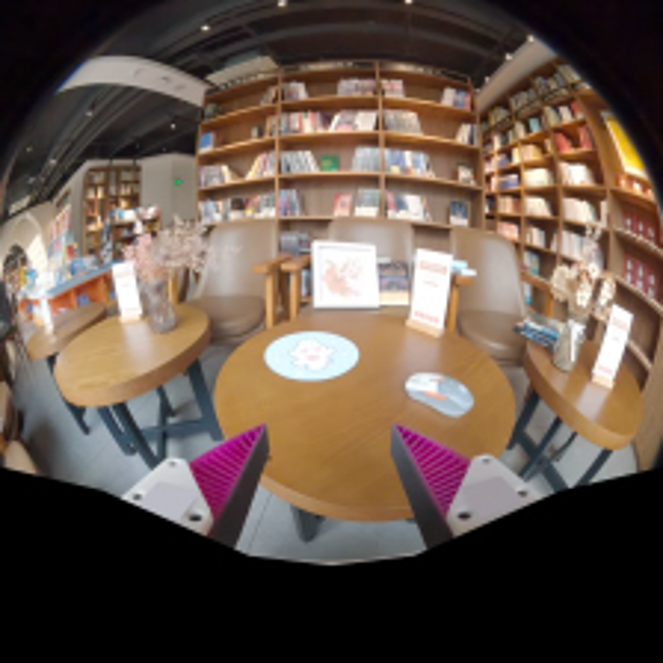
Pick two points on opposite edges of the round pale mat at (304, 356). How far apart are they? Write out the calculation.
Actual size ~ 19.3 cm
Opposite edges: (264, 356), (356, 356)
Size in pixels = 356 - 264 = 92 px
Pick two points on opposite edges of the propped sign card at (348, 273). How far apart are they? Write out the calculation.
Actual size ~ 29.0 cm
Opposite edges: (312, 273), (377, 273)
Size in pixels = 377 - 312 = 65 px
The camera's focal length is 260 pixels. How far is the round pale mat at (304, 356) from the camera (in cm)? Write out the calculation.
Depth = focal length * actual size / size in pixels = 260 * 19.3 / 92 = 54.5 cm
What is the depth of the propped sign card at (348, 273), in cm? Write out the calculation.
Depth = focal length * actual size / size in pixels = 260 * 29.0 / 65 = 116.0 cm
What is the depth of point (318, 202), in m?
2.186
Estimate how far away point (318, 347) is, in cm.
57.6
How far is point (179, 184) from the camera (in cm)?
483.0
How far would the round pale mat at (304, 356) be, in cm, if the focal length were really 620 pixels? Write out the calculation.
Depth = focal length * actual size / size in pixels = 620 * 19.3 / 92 = 130.1 cm
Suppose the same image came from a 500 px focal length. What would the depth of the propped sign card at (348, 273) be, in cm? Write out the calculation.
Depth = focal length * actual size / size in pixels = 500 * 29.0 / 65 = 223.1 cm
